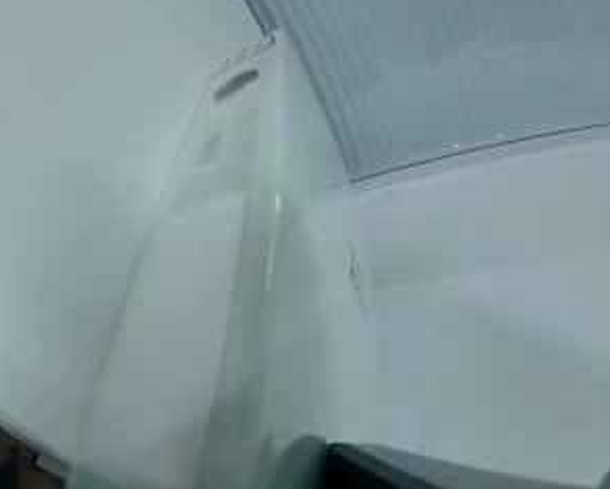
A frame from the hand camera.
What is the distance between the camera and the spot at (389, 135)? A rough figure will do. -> It's 25 in away.
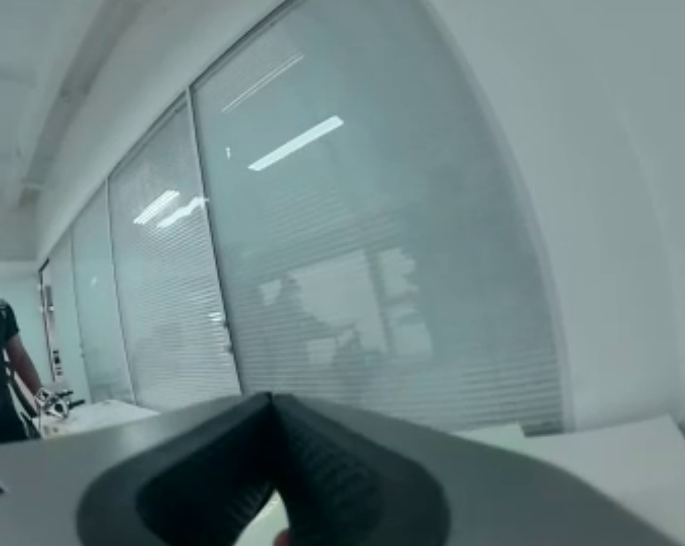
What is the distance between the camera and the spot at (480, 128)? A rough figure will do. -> It's 28 in away.
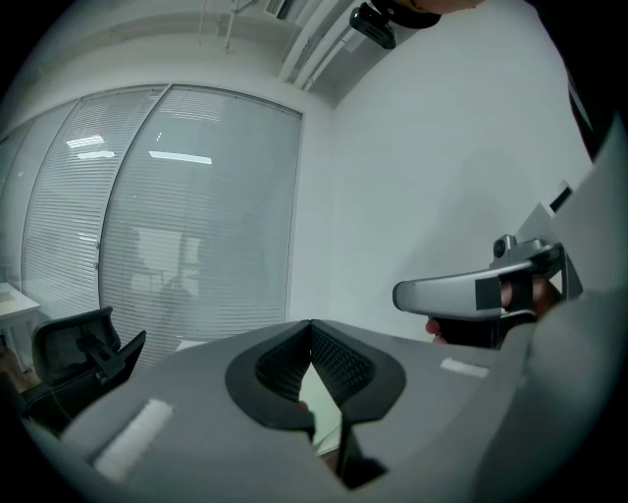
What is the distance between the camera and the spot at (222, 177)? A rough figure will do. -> It's 26 in away.
